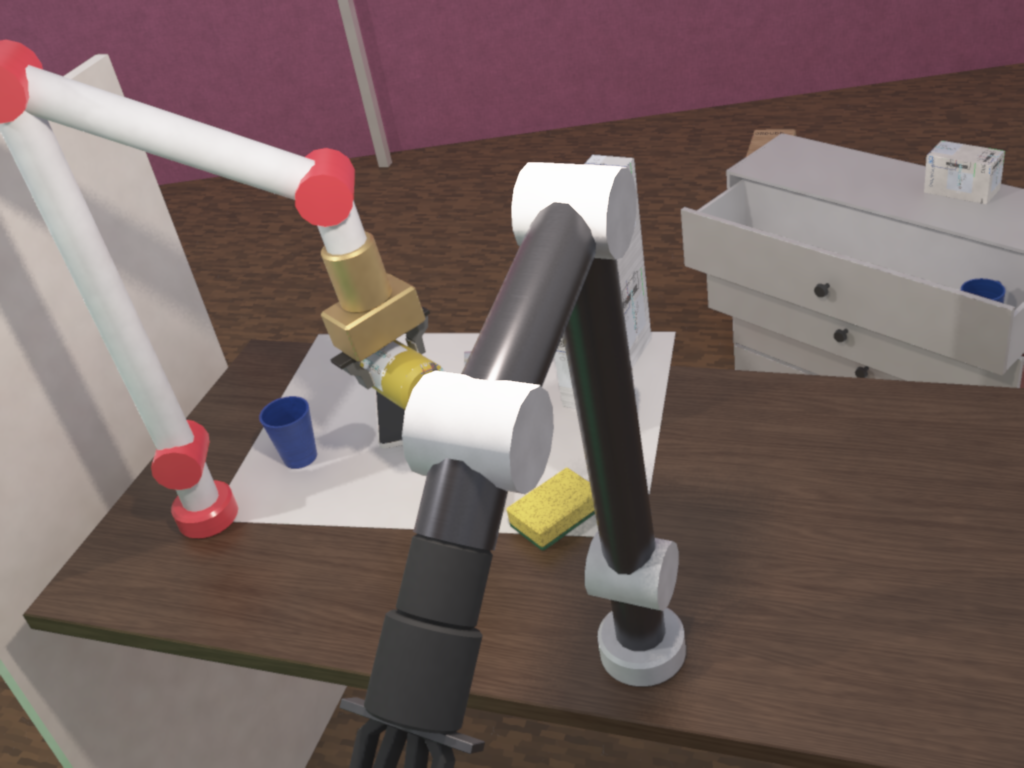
(1) How far does the camera sit from the cup located at (290,430)? Round it.
Solution: 5 feet.
(2) Could you estimate how far the spot at pixel (389,591) is from the camera? Round it.
Solution: Somewhere near 4 feet.
(3) What margin of depth does the sponge located at (552,509) have over the spot at pixel (637,457)? Round it.
Solution: My estimate is 1 foot.
(4) How far is the spot at pixel (613,741) from me, looking through this camera? Round it.
Solution: The spot at pixel (613,741) sits about 7 feet away.
(5) Distance of the spot at pixel (792,15) from the lens? Round it.
Solution: The camera is 14 feet from the spot at pixel (792,15).
